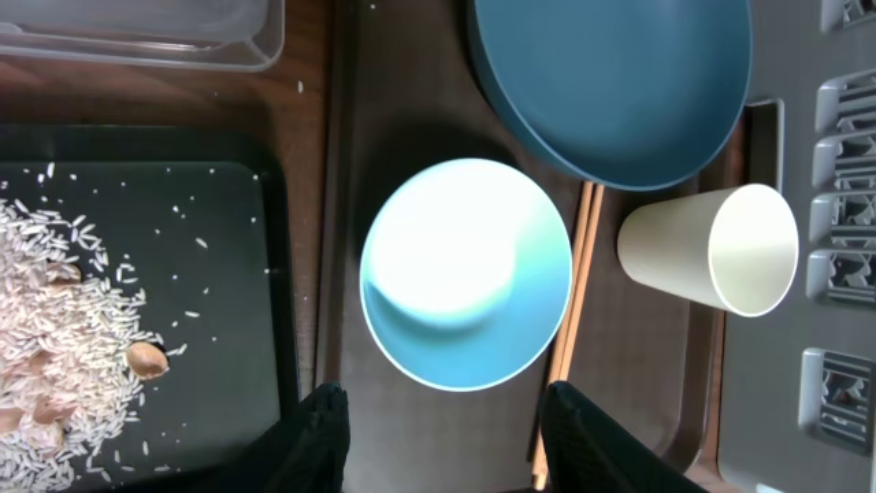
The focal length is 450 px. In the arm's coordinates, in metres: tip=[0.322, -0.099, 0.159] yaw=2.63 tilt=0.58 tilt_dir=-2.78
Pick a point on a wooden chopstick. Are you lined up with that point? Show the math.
Wooden chopstick: at (591, 197)
Going straight down, the gripper lands at: (326, 300)
Offset right in the image ≈ 0.180 m
Offset up in the image ≈ 0.065 m
Image right, in the arm's axes = (cos(yaw), sin(yaw)) = (cos(2.63), sin(2.63)) = (-0.872, 0.490)
Image up, in the arm's axes = (-sin(yaw), cos(yaw)) = (-0.490, -0.872)
Move = offset right × image right + offset up × image up = 0.180 × (-0.872, 0.490) + 0.065 × (-0.490, -0.872) = (-0.189, 0.032) m
Target = tip + move = (0.322, -0.099) + (-0.189, 0.032) = (0.133, -0.067) m
Length of the move = √((-0.189)² + 0.032²) = 0.192 m
Lined up (within 0.02 m)? 0.192 ≥ 0.02, so no
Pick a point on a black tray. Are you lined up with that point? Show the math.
Black tray: at (226, 392)
Going straight down, the gripper lands at: (326, 300)
Offset right in the image ≈ -0.051 m
Offset up in the image ≈ -0.046 m
Image right, in the arm's axes = (cos(yaw), sin(yaw)) = (cos(2.63), sin(2.63)) = (-0.872, 0.490)
Image up, in the arm's axes = (-sin(yaw), cos(yaw)) = (-0.490, -0.872)
Move = offset right × image right + offset up × image up = -0.051 × (-0.872, 0.490) + (-0.046) × (-0.490, -0.872) = (0.067, 0.015) m
Target = tip + move = (0.322, -0.099) + (0.067, 0.015) = (0.389, -0.084) m
Length of the move = √(0.067² + 0.015²) = 0.069 m
Lined up (within 0.02 m)? 0.069 ≥ 0.02, so no
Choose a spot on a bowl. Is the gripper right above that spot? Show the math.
Bowl: at (467, 269)
Going straight down, the gripper lands at: (326, 300)
Offset right in the image ≈ 0.084 m
Offset up in the image ≈ 0.016 m
Image right, in the arm's axes = (cos(yaw), sin(yaw)) = (cos(2.63), sin(2.63)) = (-0.872, 0.490)
Image up, in the arm's axes = (-sin(yaw), cos(yaw)) = (-0.490, -0.872)
Move = offset right × image right + offset up × image up = 0.084 × (-0.872, 0.490) + 0.016 × (-0.490, -0.872) = (-0.081, 0.027) m
Target = tip + move = (0.322, -0.099) + (-0.081, 0.027) = (0.241, -0.072) m
Length of the move = √((-0.081)² + 0.027²) = 0.085 m
Lined up (within 0.02 m)? 0.085 ≥ 0.02, so no
